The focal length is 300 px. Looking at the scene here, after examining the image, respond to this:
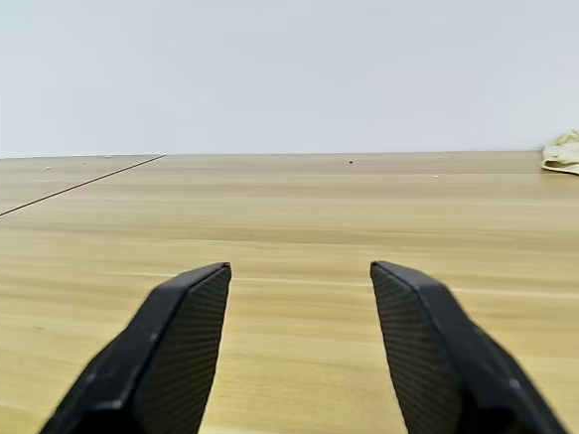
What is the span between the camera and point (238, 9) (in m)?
0.544

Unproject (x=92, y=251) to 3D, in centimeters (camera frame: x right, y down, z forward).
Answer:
(-19.5, 3.5, 29.9)

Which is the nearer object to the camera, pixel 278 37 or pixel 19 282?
pixel 19 282

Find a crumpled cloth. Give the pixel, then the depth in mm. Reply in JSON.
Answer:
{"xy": [576, 155], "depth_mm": 471}

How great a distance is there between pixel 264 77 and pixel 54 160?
0.502m

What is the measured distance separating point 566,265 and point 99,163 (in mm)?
752

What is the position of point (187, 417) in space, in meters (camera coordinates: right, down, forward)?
(-0.023, 0.046, 0.066)

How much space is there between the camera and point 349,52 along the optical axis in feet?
1.775

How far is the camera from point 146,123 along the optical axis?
2.138 feet

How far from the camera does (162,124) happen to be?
2.123ft

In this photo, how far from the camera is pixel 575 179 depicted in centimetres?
43.3

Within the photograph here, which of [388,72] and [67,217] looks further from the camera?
[388,72]

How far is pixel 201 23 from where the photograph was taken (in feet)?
1.839

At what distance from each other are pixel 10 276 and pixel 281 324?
0.821 feet

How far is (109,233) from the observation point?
0.337 metres

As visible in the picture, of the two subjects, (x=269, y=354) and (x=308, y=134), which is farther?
(x=308, y=134)

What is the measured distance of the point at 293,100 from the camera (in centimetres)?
58.6

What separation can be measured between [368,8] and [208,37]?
283 mm
